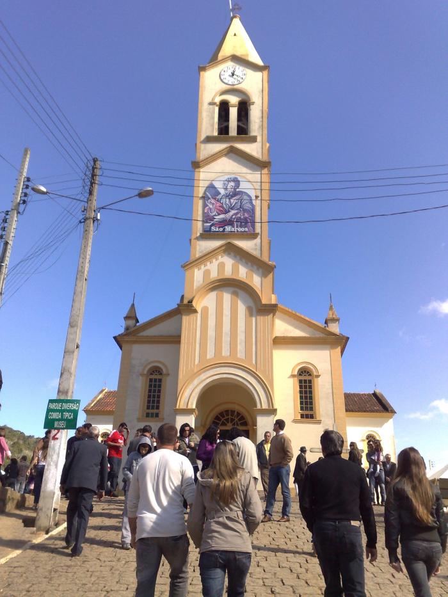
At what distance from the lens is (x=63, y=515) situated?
983cm

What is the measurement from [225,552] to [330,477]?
1170mm

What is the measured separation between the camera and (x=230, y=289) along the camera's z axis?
791 inches

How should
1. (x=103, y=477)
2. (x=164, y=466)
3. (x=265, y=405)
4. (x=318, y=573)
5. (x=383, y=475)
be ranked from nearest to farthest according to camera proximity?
(x=164, y=466) → (x=318, y=573) → (x=103, y=477) → (x=383, y=475) → (x=265, y=405)

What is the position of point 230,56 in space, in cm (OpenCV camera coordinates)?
(35, -1383, 2669)

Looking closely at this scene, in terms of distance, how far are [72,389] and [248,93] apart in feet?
68.0

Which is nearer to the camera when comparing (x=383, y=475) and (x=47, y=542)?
(x=47, y=542)

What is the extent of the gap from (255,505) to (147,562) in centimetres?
102

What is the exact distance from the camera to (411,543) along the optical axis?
4.05m

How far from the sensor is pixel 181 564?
3.92m

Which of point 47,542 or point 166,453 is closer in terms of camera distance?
point 166,453

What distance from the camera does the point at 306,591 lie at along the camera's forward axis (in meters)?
5.40

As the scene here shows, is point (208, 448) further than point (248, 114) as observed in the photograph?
No

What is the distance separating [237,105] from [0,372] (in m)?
20.3

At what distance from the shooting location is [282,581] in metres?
5.74

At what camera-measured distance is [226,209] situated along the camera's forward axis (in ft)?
71.8

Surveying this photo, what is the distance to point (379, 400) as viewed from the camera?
97.8 feet

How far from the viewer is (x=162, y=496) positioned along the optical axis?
4.02m

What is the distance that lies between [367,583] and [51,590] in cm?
380

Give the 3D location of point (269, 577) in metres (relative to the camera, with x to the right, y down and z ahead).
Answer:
(0.58, 3.51, 5.87)

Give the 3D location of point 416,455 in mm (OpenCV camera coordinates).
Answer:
(1811, 1476, 4395)

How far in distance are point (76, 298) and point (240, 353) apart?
9.43 m

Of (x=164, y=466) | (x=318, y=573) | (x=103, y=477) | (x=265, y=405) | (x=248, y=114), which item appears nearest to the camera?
(x=164, y=466)
